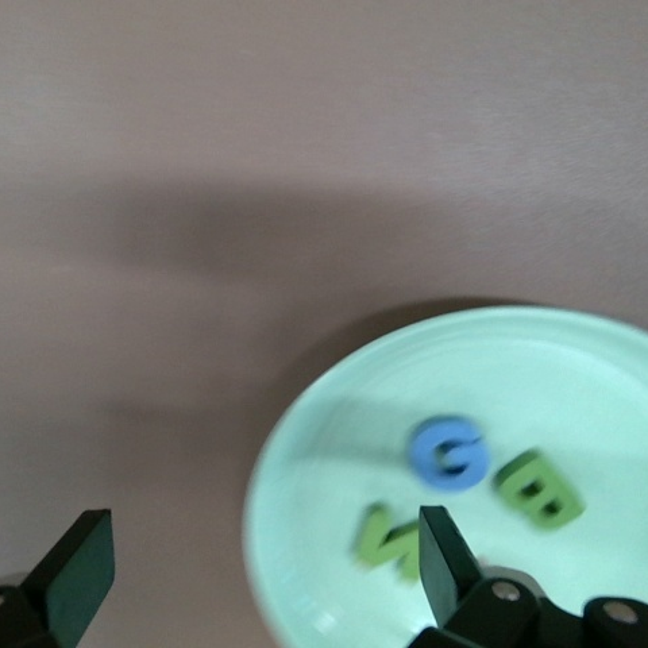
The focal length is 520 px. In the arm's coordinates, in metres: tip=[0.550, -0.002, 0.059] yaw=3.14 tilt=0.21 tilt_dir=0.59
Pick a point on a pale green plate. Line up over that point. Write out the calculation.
Pale green plate: pixel (621, 392)
Spot straight below the gripper: (293, 445)
Gap right in the picture ≈ 0.126 m
Gap up in the picture ≈ 0.023 m
Picture right, in the arm's axes = (cos(yaw), sin(yaw)) = (cos(3.14), sin(3.14)) = (-1.000, 0.002)
Picture up, in the arm's axes = (-sin(yaw), cos(yaw)) = (-0.002, -1.000)
Move = gap right × picture right + gap up × picture up = 0.126 × (-1.000, 0.002) + 0.023 × (-0.002, -1.000) = (-0.126, -0.023) m
Goal = tip + move = (0.550, -0.002) + (-0.126, -0.023) = (0.424, -0.025) m
Length of the move = √((-0.126)² + (-0.023)²) = 0.128 m
Already lined up (within 0.02 m)? 0.128 ≥ 0.02, so no
